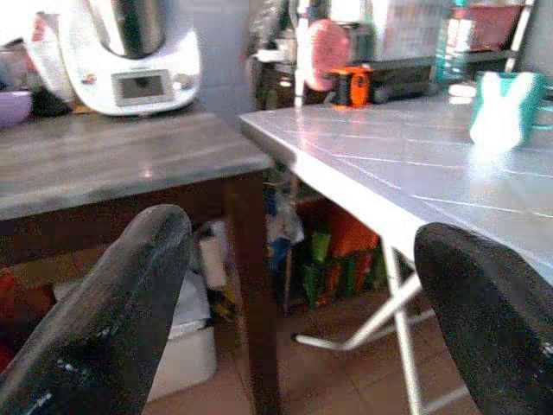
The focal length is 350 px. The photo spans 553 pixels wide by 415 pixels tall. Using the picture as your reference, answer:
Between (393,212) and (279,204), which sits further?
(279,204)

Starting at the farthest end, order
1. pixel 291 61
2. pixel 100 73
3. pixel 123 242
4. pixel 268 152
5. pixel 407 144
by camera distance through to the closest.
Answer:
pixel 291 61, pixel 100 73, pixel 268 152, pixel 407 144, pixel 123 242

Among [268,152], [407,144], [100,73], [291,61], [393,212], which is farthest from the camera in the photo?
[291,61]

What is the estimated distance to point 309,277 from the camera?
3.516ft

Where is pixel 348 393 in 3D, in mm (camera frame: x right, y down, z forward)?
(182, 501, 925)

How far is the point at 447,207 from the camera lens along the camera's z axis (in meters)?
0.33

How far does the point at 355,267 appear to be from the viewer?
1.12 meters

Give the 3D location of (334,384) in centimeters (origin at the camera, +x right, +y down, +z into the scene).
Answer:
(15.0, 48.9, 95.2)

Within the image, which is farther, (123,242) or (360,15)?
(360,15)

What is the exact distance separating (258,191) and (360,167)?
167 millimetres

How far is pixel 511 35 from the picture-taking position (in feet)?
3.43

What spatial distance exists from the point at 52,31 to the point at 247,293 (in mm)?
828

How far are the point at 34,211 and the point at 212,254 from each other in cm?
58.7

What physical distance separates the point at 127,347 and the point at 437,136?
0.58 meters

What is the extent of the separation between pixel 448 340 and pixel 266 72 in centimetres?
100.4

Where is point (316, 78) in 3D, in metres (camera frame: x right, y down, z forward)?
(0.082, -0.288, 0.787)

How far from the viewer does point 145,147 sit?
1.905 feet

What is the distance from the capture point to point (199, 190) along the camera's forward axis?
49.8 cm

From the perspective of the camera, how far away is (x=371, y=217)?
382 millimetres

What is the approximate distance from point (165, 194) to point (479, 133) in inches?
17.32

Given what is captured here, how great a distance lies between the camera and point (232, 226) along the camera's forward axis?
1.818ft

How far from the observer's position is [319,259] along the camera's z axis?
41.80 inches

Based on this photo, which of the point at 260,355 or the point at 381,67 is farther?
the point at 381,67
